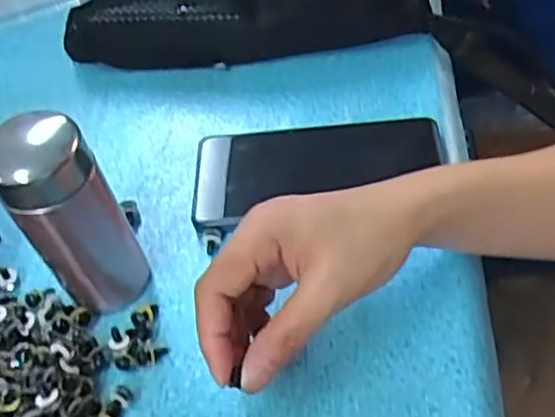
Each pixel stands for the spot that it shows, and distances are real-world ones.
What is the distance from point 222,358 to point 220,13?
28.7 cm

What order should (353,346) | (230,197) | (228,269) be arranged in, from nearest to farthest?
(228,269), (353,346), (230,197)

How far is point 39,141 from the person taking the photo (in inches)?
14.08

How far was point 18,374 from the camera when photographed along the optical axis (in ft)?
1.25

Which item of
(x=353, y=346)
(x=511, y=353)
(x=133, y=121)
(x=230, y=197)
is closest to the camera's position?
(x=353, y=346)

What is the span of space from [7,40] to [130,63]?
93 mm

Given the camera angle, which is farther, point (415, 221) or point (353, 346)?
point (353, 346)

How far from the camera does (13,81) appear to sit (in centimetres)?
55.7

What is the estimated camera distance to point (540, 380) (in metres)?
1.10

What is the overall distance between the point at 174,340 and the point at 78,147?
0.13 meters

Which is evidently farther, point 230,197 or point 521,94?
point 521,94

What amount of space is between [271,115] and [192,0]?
0.12 metres

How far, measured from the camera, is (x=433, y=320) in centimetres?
39.1

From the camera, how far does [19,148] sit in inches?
14.29

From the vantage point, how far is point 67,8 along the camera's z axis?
53.3 cm

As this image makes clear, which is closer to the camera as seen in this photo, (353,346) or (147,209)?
(353,346)

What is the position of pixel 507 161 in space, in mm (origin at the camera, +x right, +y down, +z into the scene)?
(133, -27, 387)

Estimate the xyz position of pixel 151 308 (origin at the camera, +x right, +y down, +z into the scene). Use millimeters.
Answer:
(-75, 60, 419)

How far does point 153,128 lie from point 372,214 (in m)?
0.24

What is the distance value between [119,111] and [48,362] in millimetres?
219

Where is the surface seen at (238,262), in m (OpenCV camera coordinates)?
(-0.018, 0.025, 0.326)

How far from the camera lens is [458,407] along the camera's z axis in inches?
14.07

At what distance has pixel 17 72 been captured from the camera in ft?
1.82
